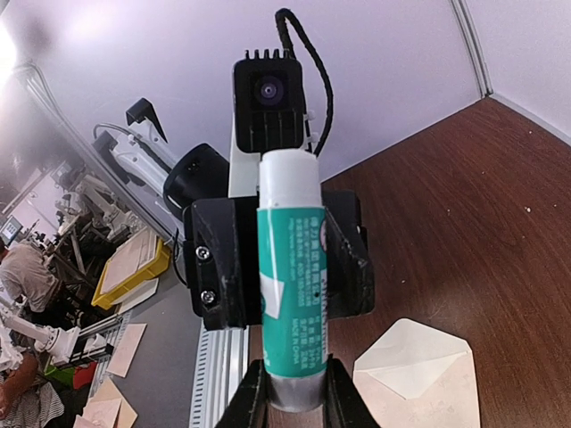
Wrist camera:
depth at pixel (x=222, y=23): 55.7 centimetres
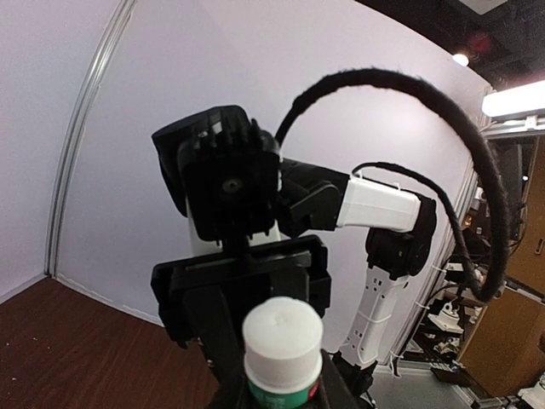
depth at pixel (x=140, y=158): 62.2 centimetres
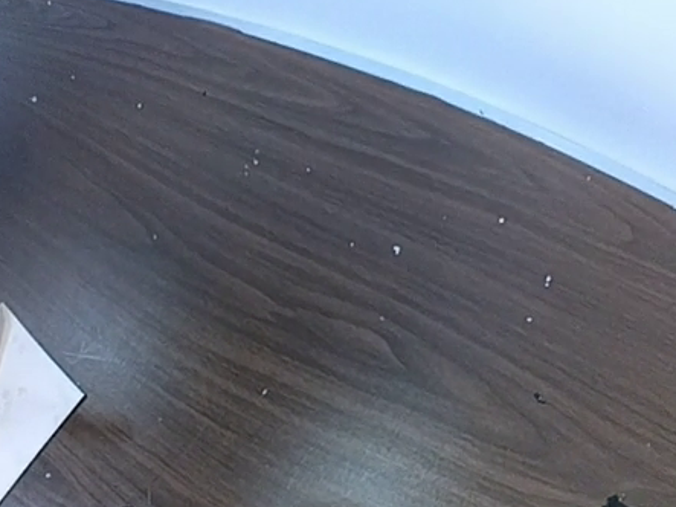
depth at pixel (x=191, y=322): 34.3 centimetres
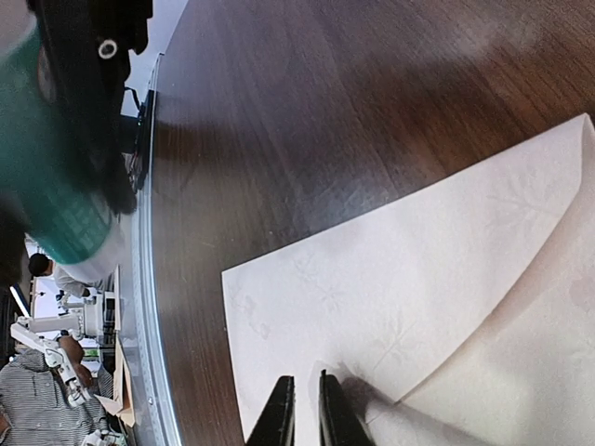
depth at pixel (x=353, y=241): 9.4 centimetres
